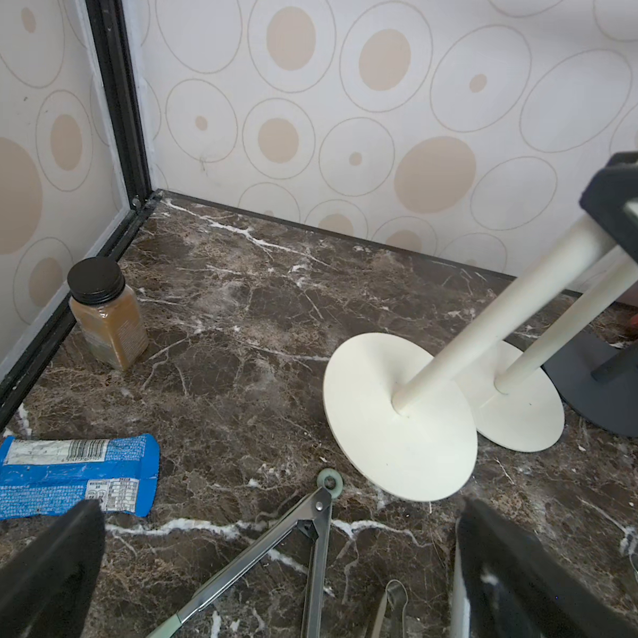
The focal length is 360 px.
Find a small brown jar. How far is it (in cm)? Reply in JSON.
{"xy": [105, 307], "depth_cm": 30.5}
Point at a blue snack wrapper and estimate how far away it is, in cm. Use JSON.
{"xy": [41, 475], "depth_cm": 28.9}
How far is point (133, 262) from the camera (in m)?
0.460
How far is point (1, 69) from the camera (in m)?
0.323
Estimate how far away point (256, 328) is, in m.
0.422
